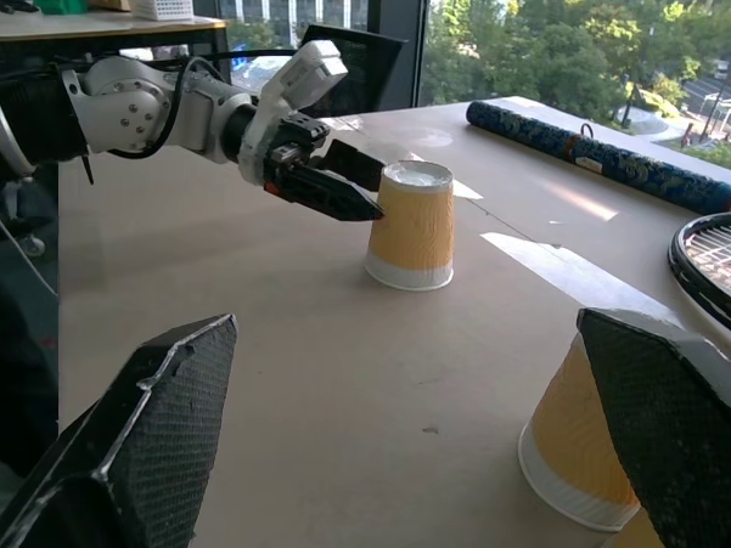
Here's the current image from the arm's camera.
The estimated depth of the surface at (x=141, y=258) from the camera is 39 cm.
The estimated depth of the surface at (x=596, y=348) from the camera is 9 cm.
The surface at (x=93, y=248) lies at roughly 40 cm from the camera.
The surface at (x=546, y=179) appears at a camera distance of 57 cm.
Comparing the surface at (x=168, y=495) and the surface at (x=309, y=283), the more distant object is the surface at (x=309, y=283).
